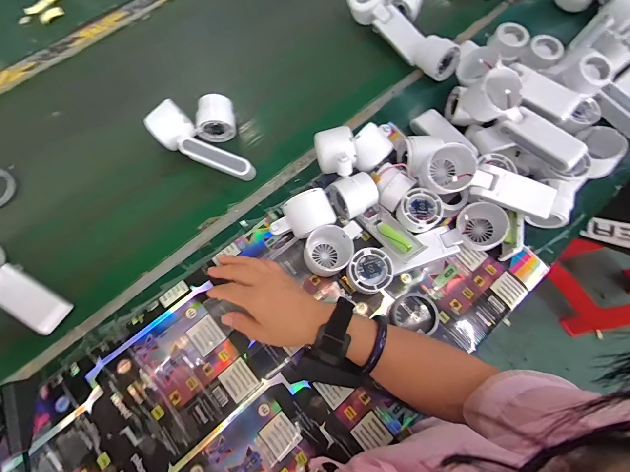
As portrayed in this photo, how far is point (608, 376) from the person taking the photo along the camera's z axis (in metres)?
1.055

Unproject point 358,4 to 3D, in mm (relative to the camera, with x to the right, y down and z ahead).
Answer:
(73, -392, 554)

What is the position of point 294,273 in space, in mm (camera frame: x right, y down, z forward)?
(-28, 51, 444)

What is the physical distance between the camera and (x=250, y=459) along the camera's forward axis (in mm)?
373

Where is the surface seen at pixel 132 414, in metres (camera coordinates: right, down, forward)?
(-0.214, 0.209, 0.383)

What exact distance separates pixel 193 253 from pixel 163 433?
21.4 centimetres

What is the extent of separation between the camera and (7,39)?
21.39 inches

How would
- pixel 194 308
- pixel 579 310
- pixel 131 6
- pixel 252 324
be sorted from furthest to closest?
pixel 579 310 > pixel 131 6 > pixel 194 308 > pixel 252 324

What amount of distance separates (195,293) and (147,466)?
0.196m

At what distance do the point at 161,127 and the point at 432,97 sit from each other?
1.385 ft

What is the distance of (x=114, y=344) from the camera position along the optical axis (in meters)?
0.396

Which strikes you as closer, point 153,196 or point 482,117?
point 482,117

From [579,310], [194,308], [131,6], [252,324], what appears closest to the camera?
[252,324]

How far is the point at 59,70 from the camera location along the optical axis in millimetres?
555

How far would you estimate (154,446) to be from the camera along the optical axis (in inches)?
14.73

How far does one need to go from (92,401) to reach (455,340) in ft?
1.449

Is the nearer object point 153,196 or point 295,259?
point 295,259

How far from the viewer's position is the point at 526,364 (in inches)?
43.89

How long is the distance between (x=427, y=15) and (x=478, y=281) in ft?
1.869

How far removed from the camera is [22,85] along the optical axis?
53.4 cm

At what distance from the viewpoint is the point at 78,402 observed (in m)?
0.376

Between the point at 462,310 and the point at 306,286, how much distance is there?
206mm

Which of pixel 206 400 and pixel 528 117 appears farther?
pixel 528 117
